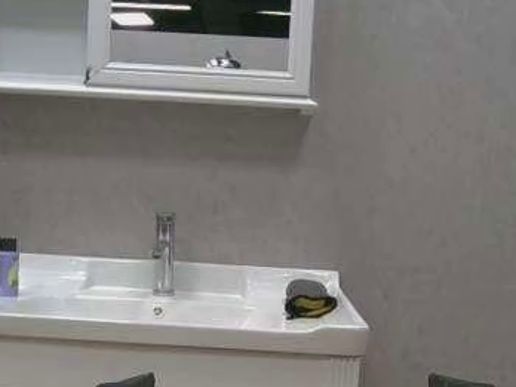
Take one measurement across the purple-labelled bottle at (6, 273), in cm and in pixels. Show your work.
True size ≈ 12.3 cm
Opposite edges: (6, 237), (6, 297)
Apparent size = 297 - 237 = 60 px
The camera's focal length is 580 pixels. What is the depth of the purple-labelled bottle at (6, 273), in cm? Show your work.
Distance = focal length × true size / apparent size = 580 × 12.3 / 60 = 118.9 cm
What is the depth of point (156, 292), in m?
1.314
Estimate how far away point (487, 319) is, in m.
1.394
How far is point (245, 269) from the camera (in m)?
1.365
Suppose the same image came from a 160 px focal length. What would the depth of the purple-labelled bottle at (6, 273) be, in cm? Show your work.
Distance = focal length × true size / apparent size = 160 × 12.3 / 60 = 32.8 cm
